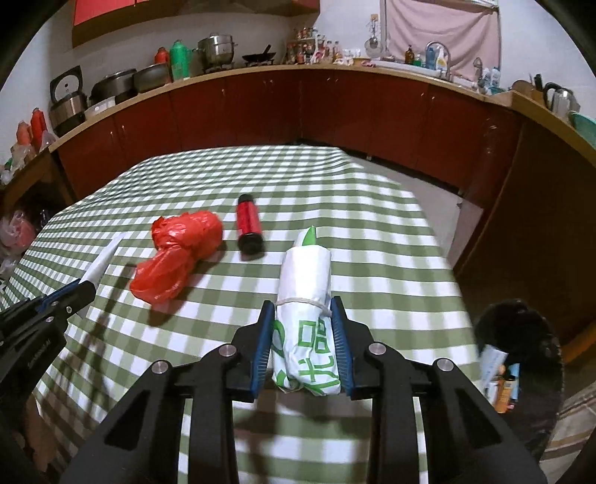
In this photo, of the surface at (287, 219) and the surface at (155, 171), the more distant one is the surface at (155, 171).
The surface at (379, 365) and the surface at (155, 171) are 0.531 m apart.
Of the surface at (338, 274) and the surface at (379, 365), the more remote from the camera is the surface at (338, 274).
